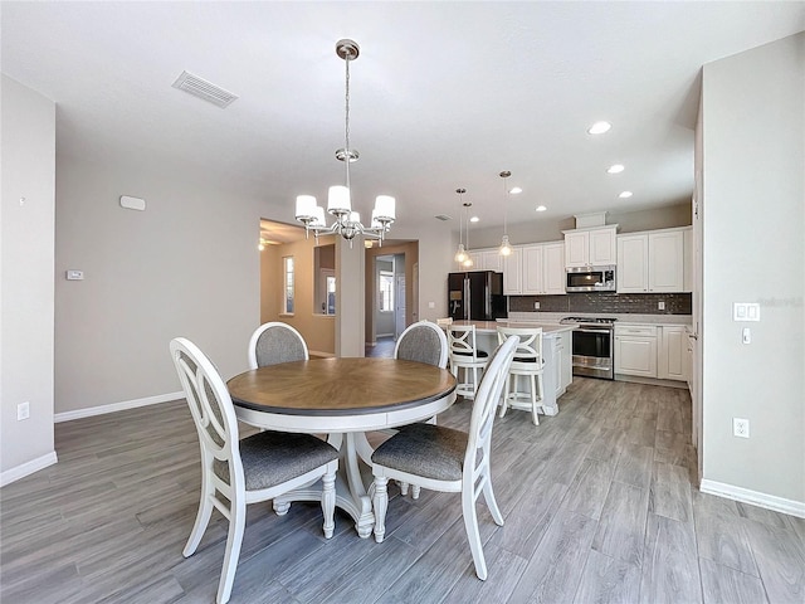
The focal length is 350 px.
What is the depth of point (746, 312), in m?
2.04
